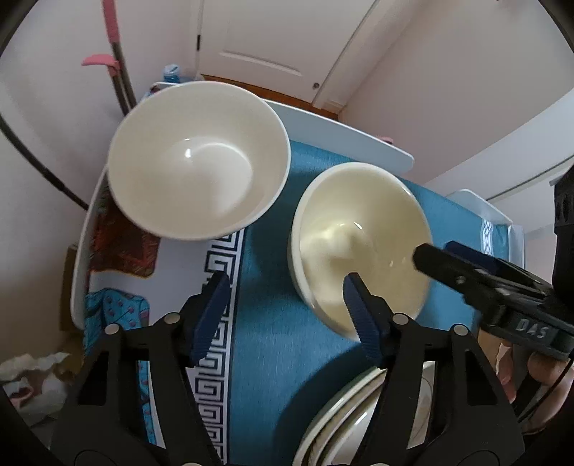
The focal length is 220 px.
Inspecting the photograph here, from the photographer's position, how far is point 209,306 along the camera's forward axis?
3.32 inches

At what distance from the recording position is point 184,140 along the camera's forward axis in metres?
0.14

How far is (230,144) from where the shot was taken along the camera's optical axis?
0.482ft

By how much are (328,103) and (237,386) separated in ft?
4.43

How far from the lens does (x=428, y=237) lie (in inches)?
5.73

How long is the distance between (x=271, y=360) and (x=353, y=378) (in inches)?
3.29

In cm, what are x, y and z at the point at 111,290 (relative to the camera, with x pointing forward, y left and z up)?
(11.9, 13.0, -4.8)

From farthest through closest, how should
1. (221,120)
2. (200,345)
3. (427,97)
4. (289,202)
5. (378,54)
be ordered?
(378,54)
(427,97)
(289,202)
(221,120)
(200,345)

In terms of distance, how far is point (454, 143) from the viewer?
0.42 meters

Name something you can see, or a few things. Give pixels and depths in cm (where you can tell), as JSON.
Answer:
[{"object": "pink-handled mop", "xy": [115, 54]}, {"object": "large white bowl", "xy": [197, 161]}, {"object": "white table", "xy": [344, 133]}, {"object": "blue cloth", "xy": [280, 341], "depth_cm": 15.3}, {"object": "smaller cream bowl", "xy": [359, 244], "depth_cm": 17.5}]

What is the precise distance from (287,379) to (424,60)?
954 millimetres

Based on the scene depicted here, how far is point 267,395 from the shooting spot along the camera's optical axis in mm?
135

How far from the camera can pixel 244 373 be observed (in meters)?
0.14

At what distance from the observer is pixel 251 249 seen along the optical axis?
16.5cm

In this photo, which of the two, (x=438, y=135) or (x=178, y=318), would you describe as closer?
(x=178, y=318)

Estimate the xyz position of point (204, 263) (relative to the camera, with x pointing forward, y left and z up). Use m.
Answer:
(0.151, 0.060, -0.028)

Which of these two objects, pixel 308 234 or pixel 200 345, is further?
pixel 308 234

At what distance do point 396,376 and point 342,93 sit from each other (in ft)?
4.29
